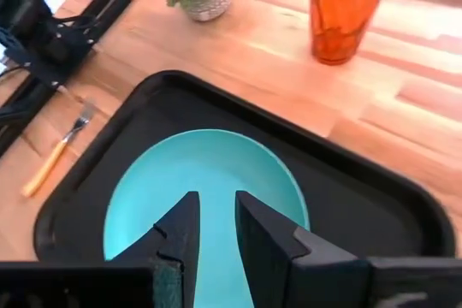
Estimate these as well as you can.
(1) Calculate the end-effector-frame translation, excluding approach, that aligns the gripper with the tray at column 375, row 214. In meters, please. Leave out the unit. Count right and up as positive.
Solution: (0.196, -0.119)
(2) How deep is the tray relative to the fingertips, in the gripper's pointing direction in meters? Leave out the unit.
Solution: 0.176
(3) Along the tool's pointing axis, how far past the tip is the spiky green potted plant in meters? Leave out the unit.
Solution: 0.426
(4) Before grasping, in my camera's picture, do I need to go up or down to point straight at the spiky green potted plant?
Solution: up
